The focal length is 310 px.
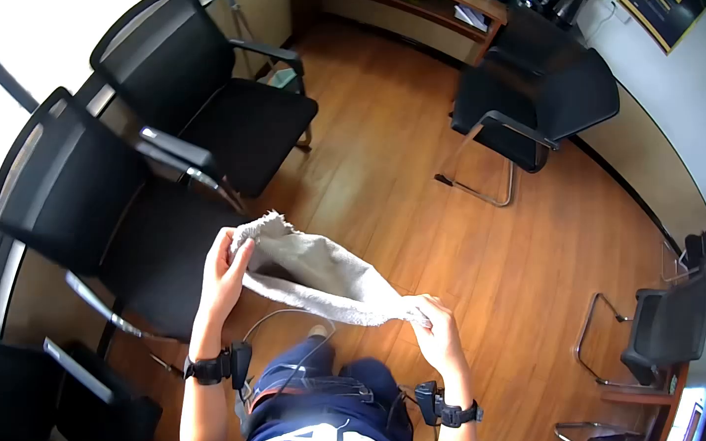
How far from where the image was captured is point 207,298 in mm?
338

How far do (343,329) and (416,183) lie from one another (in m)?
0.804

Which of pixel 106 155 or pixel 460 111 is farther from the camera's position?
pixel 460 111

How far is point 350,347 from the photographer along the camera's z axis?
4.158 ft

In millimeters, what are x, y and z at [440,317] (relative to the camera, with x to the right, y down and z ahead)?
(111, 118, 356)

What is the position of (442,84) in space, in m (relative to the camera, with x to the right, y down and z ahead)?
(0.631, -0.939, 1.894)

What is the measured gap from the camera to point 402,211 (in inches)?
59.69

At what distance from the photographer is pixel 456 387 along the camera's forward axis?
337 mm

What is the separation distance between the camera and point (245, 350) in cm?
36.8

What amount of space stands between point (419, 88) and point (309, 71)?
27.43 inches

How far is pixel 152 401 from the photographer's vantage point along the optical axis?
0.748 meters

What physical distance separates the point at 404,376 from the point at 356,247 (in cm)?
65.5

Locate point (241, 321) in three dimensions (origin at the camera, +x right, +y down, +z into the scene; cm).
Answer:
(-52.4, 47.5, 131.3)

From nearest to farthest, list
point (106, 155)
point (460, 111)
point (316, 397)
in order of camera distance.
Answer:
1. point (316, 397)
2. point (106, 155)
3. point (460, 111)

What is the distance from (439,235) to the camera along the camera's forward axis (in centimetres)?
151.4

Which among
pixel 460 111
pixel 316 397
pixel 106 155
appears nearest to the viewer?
pixel 316 397

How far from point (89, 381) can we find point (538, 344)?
200.7 centimetres

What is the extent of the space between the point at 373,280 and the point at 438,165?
1268mm

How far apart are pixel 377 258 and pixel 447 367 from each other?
107.0 cm

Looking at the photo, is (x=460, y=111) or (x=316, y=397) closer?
(x=316, y=397)

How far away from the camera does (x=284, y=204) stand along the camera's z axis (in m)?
1.419

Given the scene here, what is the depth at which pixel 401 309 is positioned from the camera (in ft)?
1.202
